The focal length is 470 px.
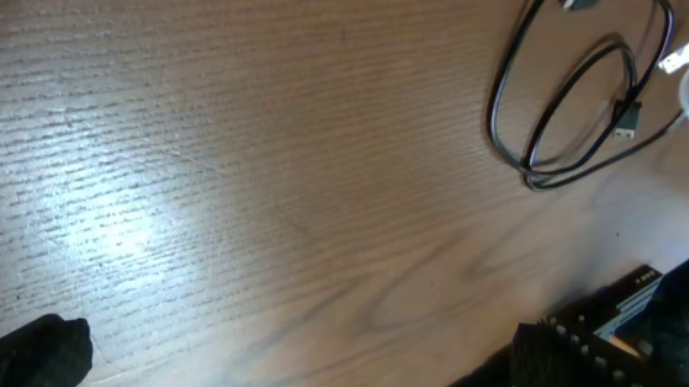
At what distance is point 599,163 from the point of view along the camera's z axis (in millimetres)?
384

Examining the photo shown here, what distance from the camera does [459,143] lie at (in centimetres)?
26.6

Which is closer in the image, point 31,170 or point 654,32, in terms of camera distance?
point 31,170

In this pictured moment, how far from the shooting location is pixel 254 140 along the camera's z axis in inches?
7.32

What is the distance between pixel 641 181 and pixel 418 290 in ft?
0.89

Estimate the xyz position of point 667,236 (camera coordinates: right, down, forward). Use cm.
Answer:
(39.0, 5.1, 60.6)

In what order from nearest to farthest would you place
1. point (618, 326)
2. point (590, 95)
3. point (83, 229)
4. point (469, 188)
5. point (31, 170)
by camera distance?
point (31, 170), point (83, 229), point (469, 188), point (590, 95), point (618, 326)

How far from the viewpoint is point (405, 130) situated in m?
0.23

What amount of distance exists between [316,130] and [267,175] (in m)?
0.03

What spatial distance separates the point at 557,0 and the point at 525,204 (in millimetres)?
146

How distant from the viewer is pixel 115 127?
15.0cm

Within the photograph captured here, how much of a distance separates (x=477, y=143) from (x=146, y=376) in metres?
0.21

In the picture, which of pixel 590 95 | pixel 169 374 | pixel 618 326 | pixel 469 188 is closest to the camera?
pixel 169 374

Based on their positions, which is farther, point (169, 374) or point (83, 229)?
point (169, 374)

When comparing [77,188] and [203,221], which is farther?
[203,221]

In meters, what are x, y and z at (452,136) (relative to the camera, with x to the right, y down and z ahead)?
(0.057, -0.031, 0.258)

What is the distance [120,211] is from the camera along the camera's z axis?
0.548 ft

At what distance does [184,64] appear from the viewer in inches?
6.04

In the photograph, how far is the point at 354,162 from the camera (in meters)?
0.23

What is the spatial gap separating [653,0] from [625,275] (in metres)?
0.38

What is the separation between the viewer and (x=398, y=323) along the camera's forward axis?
0.33 meters

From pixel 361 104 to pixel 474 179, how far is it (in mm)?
114

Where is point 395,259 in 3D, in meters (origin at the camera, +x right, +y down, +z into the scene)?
(0.030, 0.039, 0.289)
